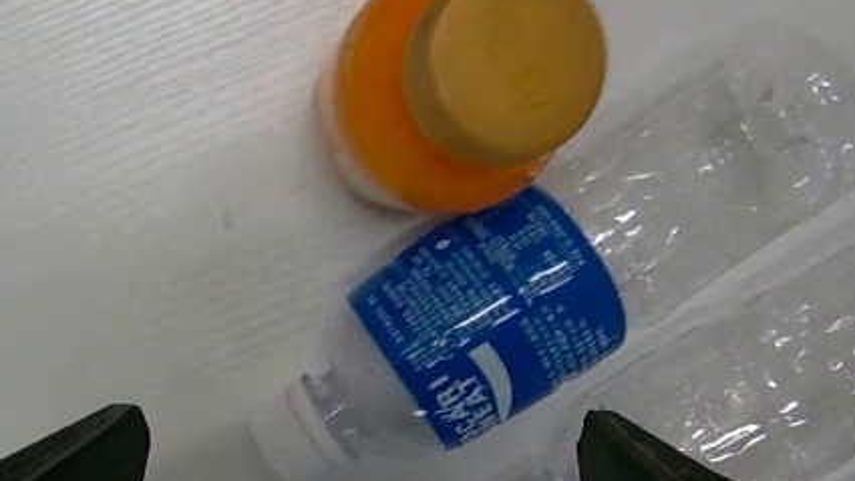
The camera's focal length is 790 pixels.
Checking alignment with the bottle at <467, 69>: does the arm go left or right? Right.
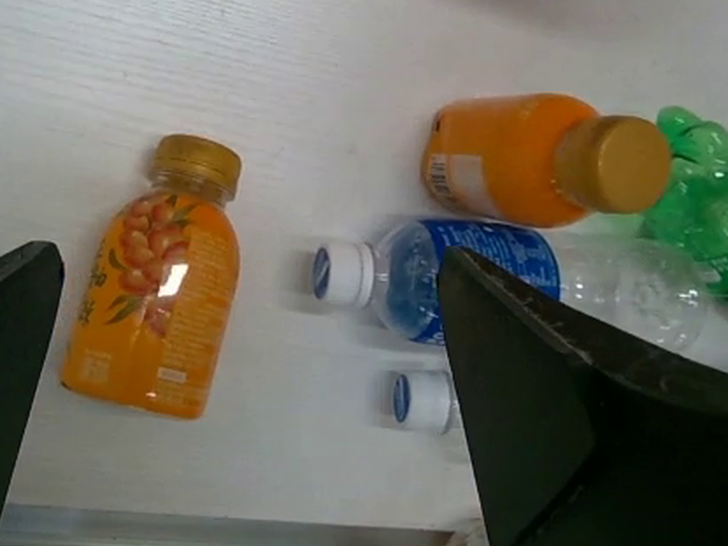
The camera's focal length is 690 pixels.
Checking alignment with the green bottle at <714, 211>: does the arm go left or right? Right.
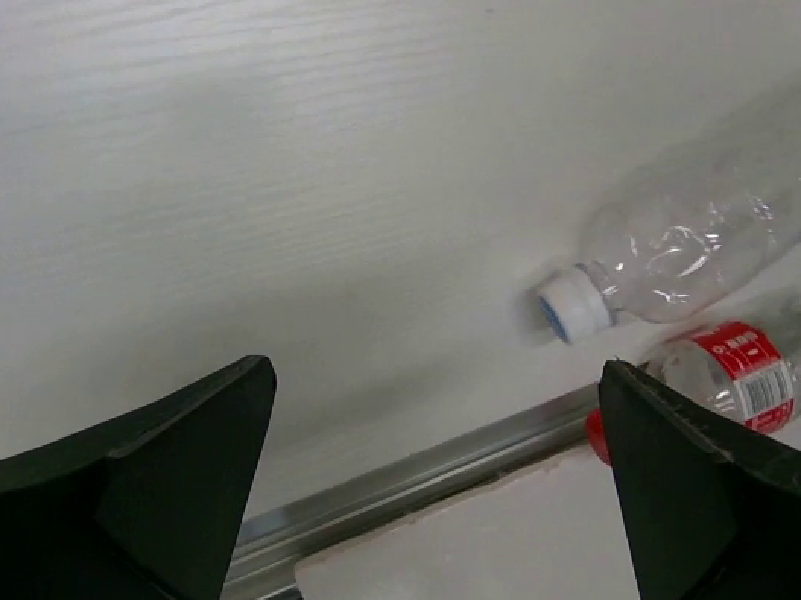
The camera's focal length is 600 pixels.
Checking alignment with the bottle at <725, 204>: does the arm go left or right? Right.
